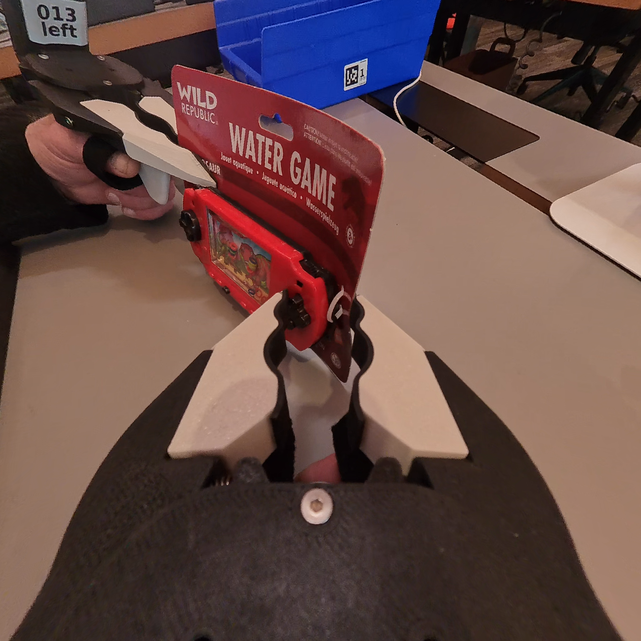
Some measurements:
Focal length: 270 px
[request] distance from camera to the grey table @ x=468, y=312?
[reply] about 0.218 m
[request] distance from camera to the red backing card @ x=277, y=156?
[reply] about 0.142 m
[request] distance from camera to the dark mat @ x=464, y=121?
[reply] about 0.375 m
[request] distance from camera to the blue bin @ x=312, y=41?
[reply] about 0.351 m
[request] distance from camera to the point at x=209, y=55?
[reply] about 0.539 m
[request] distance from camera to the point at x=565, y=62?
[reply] about 2.265 m
